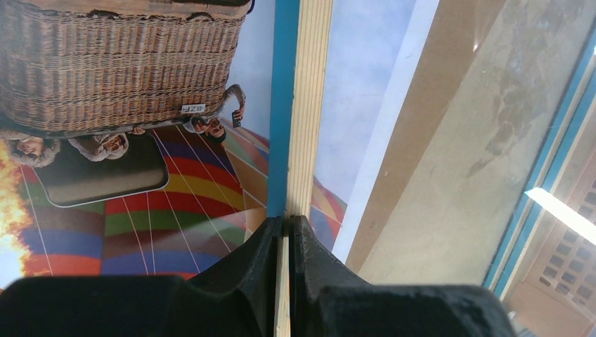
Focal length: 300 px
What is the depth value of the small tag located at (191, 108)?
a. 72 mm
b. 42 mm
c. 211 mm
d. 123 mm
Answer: d. 123 mm
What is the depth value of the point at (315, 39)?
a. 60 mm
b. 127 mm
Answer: b. 127 mm
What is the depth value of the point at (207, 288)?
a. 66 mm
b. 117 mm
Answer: a. 66 mm
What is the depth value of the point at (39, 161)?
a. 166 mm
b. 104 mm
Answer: b. 104 mm
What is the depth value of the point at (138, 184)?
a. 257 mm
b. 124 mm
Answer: b. 124 mm
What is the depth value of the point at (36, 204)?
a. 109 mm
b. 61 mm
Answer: a. 109 mm
